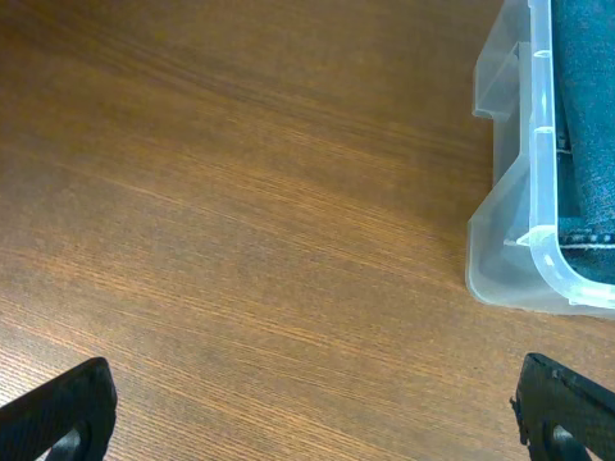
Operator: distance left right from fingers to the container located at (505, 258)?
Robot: 126 mm to the right, roughly.
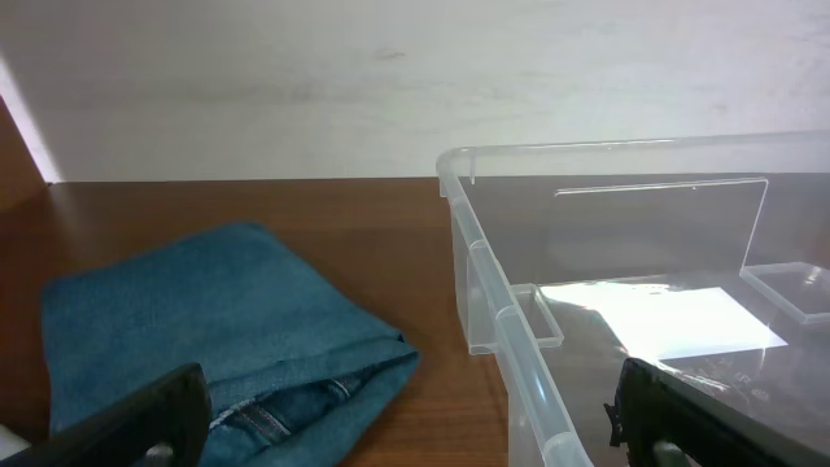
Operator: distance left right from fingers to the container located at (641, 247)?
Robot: 204 mm to the right, roughly.
